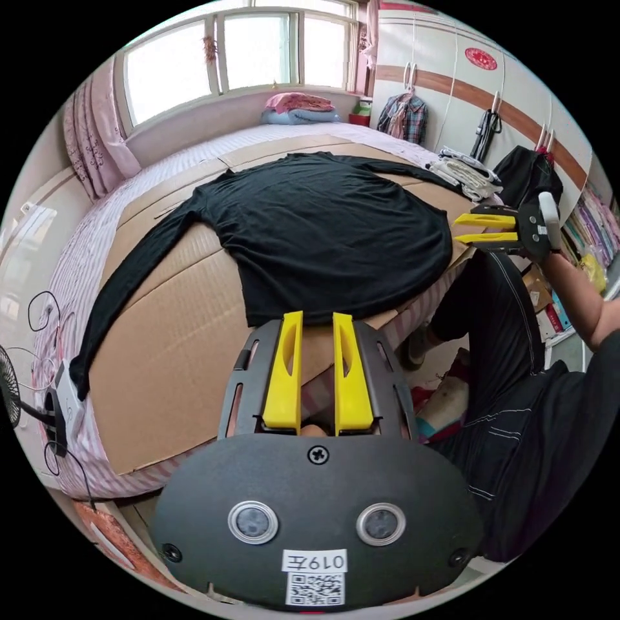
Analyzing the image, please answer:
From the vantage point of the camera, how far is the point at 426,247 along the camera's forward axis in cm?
36.3

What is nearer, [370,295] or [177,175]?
[370,295]

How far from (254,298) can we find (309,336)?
0.348 ft

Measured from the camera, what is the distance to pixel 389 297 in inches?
11.47

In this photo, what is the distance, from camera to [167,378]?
0.225 meters

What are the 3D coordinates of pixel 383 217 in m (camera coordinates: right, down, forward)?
(0.179, -0.247, 0.406)

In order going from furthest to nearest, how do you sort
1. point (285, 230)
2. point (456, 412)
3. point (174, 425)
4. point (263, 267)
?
point (456, 412) > point (285, 230) > point (263, 267) > point (174, 425)

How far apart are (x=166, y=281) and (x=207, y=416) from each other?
0.970 ft

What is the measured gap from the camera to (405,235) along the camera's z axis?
1.244 feet

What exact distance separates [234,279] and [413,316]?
0.371 m

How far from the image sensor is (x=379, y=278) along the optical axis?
0.316 metres

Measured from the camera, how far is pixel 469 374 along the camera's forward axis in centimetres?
49.7

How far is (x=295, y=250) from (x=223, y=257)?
0.497 feet

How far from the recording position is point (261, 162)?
25.18 inches

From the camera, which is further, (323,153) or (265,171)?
(323,153)

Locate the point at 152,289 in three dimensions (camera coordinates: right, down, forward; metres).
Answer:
(-0.350, -0.056, 0.304)

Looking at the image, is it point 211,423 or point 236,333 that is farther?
point 236,333

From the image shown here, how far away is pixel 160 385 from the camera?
0.218 metres

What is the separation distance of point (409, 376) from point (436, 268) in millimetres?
832

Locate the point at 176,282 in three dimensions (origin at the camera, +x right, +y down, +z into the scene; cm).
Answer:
(-28.0, -6.7, 30.9)

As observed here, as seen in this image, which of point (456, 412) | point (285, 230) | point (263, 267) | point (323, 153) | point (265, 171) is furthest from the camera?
point (323, 153)

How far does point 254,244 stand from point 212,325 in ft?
0.573

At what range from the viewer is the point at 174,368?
9.16 inches
